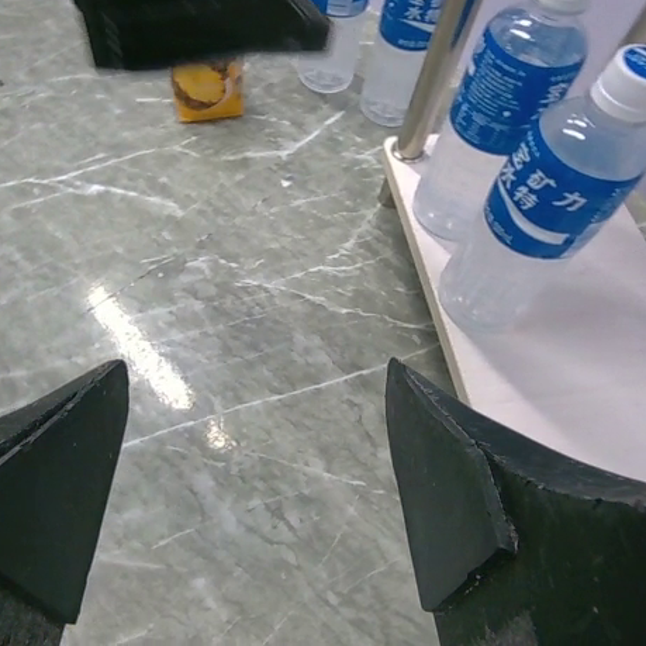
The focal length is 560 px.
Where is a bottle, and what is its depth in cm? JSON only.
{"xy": [580, 159], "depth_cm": 27.1}
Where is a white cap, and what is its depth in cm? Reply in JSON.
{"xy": [634, 83], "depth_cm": 24.3}
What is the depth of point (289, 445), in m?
0.42
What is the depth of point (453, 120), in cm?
37.6
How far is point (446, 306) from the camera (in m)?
0.41
